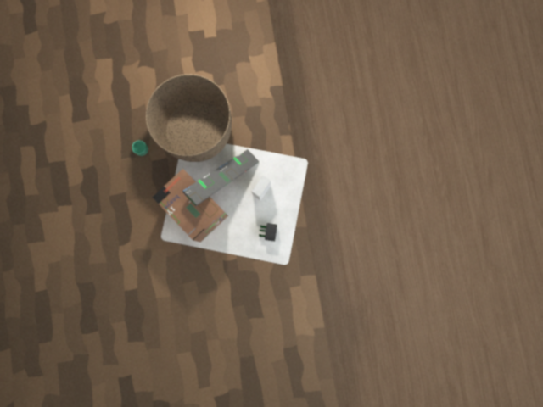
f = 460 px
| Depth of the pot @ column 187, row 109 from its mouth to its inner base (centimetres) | 12.9 |
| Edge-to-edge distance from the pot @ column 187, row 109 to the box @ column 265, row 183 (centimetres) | 11.7 |
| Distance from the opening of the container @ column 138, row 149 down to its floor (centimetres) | 1.9 |
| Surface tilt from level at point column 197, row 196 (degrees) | 37 |
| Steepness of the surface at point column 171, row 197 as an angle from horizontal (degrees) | 0 |
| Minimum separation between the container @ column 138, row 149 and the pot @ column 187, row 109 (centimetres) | 4.4 |
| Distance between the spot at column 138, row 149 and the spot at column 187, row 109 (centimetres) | 16.1 |
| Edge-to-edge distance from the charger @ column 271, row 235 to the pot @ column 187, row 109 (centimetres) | 20.3 |
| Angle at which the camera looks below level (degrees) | 83 |
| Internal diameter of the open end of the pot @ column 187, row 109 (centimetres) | 18.8 |
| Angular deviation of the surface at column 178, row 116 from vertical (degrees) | 90 |
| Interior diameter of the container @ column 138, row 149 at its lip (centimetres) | 3.2 |
